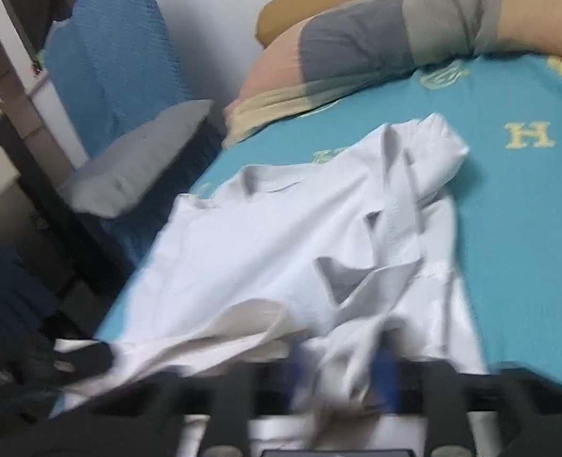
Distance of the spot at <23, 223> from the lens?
About 119.9 cm.
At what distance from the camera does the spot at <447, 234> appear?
I'd say 21.1 cm.
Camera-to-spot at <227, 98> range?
Roughly 115.7 cm.
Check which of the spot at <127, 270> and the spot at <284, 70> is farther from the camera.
The spot at <127, 270> is farther.
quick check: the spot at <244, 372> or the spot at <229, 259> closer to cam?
The spot at <244, 372> is in front.
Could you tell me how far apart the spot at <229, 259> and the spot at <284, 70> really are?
Looks like 37.8 cm.
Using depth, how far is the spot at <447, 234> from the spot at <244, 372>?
Just about 16.4 cm.
